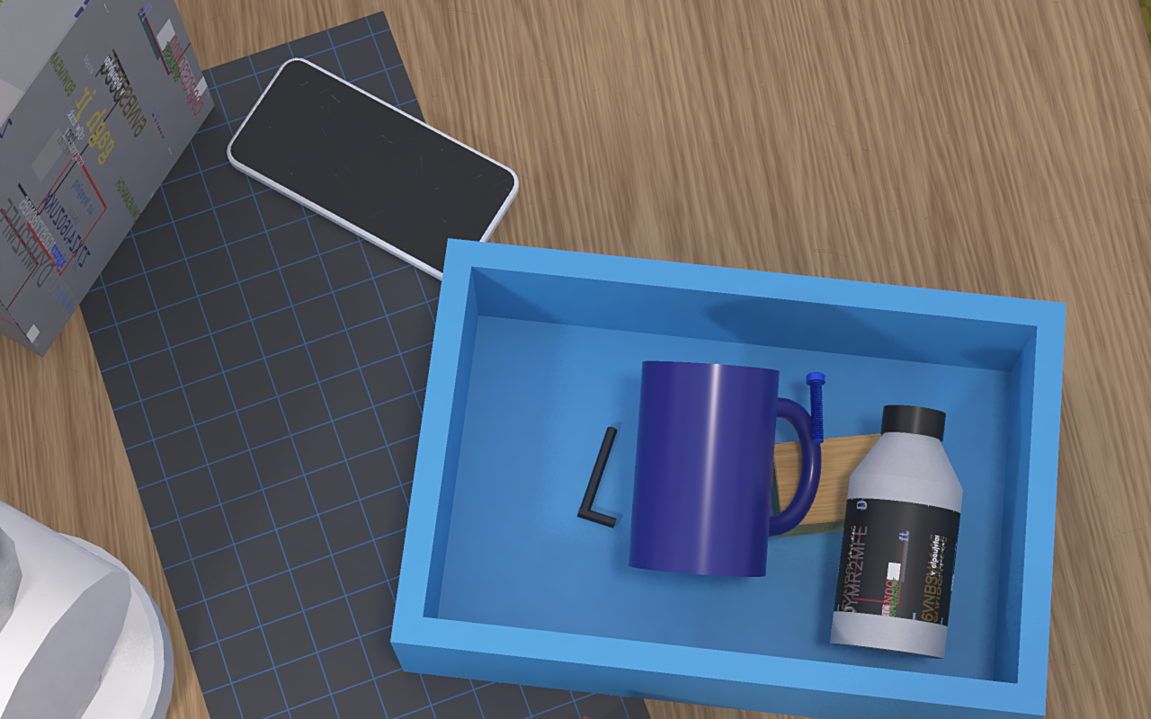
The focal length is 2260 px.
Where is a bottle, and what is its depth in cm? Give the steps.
Location: (899, 540)
Endpoints: (886, 653), (916, 406)
Span in the image = sqrt((916 - 886)^2 + (653 - 406)^2) = 249 px
True span: about 11.8 cm
Distance = focal length * true span / span in the image = 2260 * 11.8 / 249 = 107.1 cm
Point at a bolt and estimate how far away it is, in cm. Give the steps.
Location: (816, 405)
Endpoints: (815, 372), (815, 443)
Span in the image = 443 - 372 = 71 px
True span: about 3.5 cm
Distance = focal length * true span / span in the image = 2260 * 3.5 / 71 = 111.4 cm
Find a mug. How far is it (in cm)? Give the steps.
Location: (712, 468)
Endpoints: (720, 575), (735, 366)
Span in the image = sqrt((735 - 720)^2 + (575 - 366)^2) = 210 px
True span: about 9.7 cm
Distance = focal length * true span / span in the image = 2260 * 9.7 / 210 = 104.4 cm
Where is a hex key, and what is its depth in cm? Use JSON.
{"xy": [595, 483], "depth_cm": 113.1}
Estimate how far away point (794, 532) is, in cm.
111.9
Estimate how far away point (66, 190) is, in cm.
108.5
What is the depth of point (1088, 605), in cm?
111.8
